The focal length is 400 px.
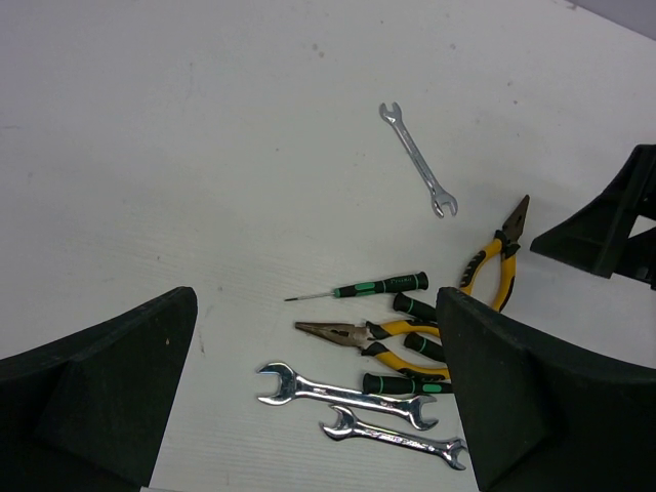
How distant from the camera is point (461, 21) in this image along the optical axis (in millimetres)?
517

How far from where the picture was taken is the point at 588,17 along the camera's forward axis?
0.58 m

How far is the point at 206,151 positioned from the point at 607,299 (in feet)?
1.62

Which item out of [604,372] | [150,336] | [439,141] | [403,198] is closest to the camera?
[604,372]

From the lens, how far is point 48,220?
34.1 centimetres

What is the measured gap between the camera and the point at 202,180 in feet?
1.26

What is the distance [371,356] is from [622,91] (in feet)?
1.77

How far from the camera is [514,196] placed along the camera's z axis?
1.571 feet

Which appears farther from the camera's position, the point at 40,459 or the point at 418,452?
the point at 418,452

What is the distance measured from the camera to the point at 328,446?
0.36m

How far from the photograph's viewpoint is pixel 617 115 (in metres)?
0.56

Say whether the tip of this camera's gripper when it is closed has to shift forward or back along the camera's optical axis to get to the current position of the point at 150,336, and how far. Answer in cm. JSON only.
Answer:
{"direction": "back", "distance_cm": 3.7}

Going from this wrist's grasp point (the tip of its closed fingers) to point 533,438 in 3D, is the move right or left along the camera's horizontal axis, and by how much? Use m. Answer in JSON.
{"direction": "right", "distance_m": 0.047}

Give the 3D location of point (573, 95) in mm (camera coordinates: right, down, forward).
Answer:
(333, -213, 543)

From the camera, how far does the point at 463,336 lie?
0.398 feet

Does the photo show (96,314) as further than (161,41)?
No

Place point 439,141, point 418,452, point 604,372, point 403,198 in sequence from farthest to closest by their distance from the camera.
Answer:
1. point 439,141
2. point 403,198
3. point 418,452
4. point 604,372

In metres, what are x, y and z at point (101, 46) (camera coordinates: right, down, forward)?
(-0.222, -0.199, 0.385)

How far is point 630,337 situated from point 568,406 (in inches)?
20.94

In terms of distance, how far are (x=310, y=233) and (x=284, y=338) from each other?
10.6 centimetres

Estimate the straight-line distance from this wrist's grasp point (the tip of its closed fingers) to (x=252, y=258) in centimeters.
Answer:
24.0

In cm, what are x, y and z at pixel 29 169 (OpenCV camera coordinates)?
(-26.3, -7.2, 34.5)

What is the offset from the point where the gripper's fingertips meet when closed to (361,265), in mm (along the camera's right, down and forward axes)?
(37, -2, 258)

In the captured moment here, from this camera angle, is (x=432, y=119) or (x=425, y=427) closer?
(x=425, y=427)

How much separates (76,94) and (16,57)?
2.30 inches

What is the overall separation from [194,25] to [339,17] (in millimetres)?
166

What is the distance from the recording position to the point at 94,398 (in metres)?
0.09
